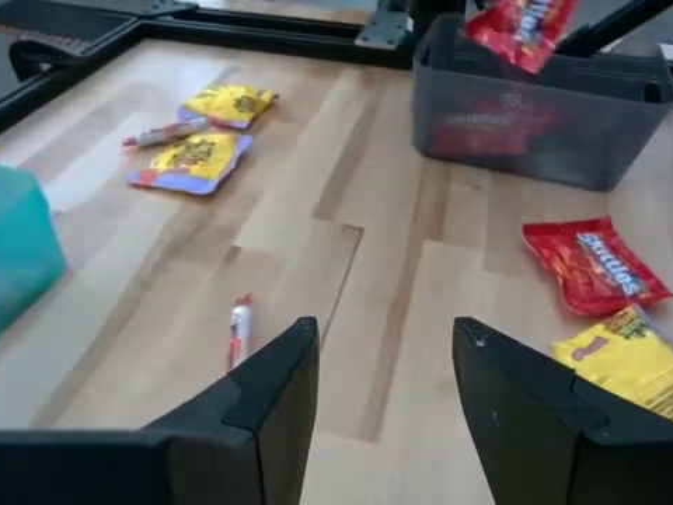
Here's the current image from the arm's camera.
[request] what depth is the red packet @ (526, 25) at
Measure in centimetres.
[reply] The red packet @ (526, 25) sits about 31.7 centimetres away.
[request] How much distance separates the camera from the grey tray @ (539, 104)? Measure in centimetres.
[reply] Roughly 33.7 centimetres.
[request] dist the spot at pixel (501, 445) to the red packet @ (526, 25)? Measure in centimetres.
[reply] Roughly 32.5 centimetres in a straight line.
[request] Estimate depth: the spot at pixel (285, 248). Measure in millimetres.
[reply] Around 323 millimetres.
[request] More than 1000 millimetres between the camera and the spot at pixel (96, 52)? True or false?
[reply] false
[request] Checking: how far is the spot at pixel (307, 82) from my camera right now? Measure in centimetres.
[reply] About 50.7 centimetres from the camera.
